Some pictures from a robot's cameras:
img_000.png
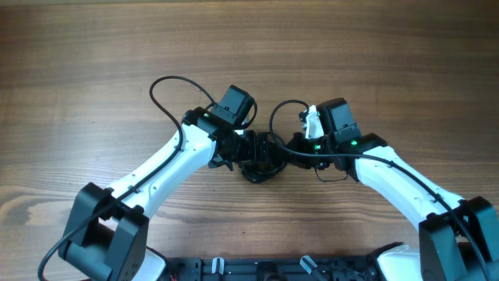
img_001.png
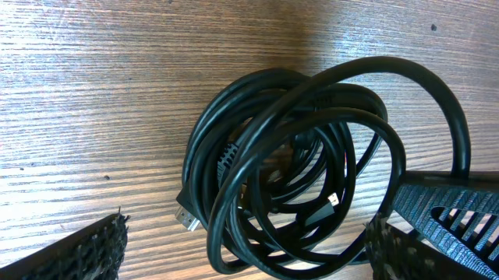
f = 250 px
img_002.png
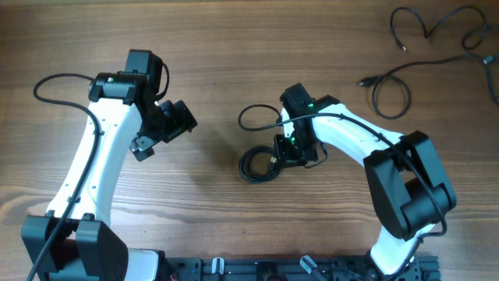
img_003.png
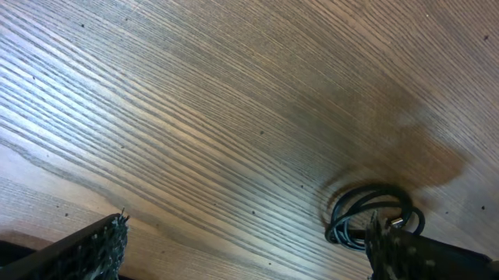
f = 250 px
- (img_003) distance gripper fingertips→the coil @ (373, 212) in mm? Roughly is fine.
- approx 248 millimeters
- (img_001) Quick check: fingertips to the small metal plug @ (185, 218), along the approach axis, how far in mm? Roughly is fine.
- Something like 39 millimeters.
